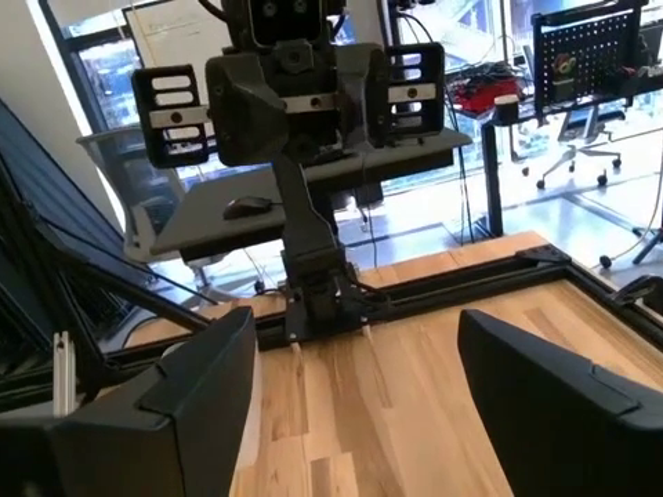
front-most of the spot at pixel [450, 374], the spot at pixel [229, 142]	The spot at pixel [229, 142].
farther item, the spot at pixel [352, 181] vs the spot at pixel [495, 35]	The spot at pixel [495, 35].
lens-to-spot at pixel [634, 398] distance	0.065 m.
farther one between the spot at pixel [256, 126] and the spot at pixel [626, 50]	The spot at pixel [626, 50].
3D dist the spot at pixel [352, 181] to the spot at pixel [634, 398]	0.995 m.
